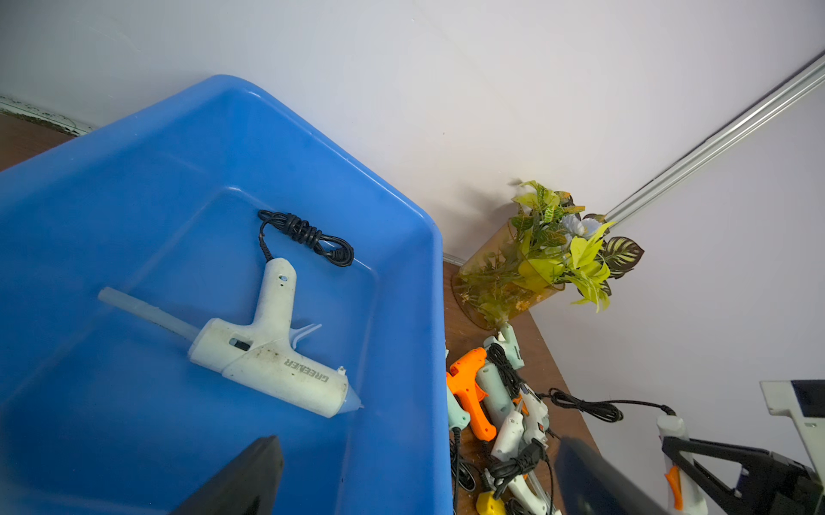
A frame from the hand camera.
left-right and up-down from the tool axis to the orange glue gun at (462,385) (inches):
right by 2.9, down by 9.3
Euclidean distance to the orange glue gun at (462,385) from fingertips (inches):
14.0
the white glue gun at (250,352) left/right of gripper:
left
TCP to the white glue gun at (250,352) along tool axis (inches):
5.4
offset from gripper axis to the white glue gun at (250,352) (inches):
left by 5.6, down by 3.2
